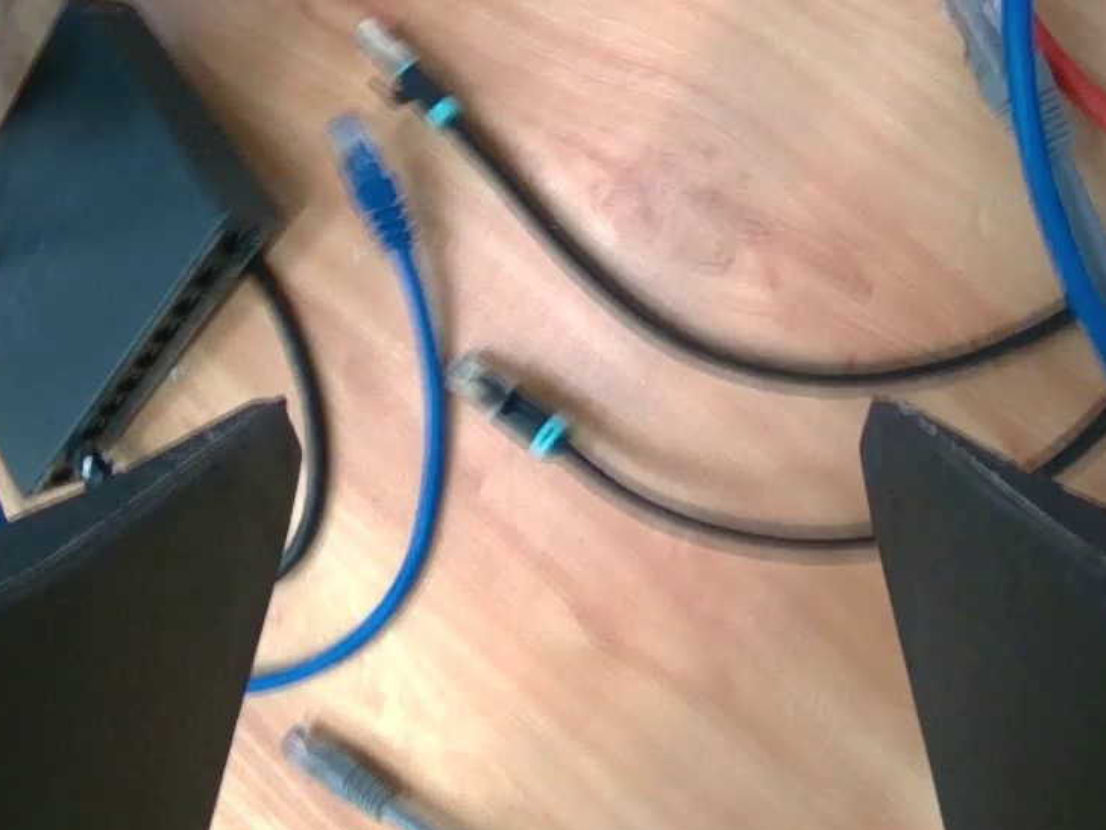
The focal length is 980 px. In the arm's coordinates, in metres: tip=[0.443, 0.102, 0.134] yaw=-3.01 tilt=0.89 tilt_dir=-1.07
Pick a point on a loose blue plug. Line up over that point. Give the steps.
Loose blue plug: pixel (364, 181)
Where the gripper would land: (768, 346)
Gap right in the image ≈ -0.124 m
Gap up in the image ≈ 0.047 m
Image right, in the arm's axes = (cos(yaw), sin(yaw)) = (cos(-3.01), sin(-3.01)) = (-0.991, -0.131)
Image up, in the arm's axes = (-sin(yaw), cos(yaw)) = (0.131, -0.991)
Move = gap right × image right + gap up × image up = -0.124 × (-0.991, -0.131) + 0.047 × (0.131, -0.991) = (0.129, -0.030) m
Goal = tip + move = (0.443, 0.102) + (0.129, -0.030) = (0.572, 0.072) m
Distance to move = √(0.129² + (-0.030)²) = 0.132 m
Lined up before moving (within 0.02 m)? 0.132 ≥ 0.02, so no
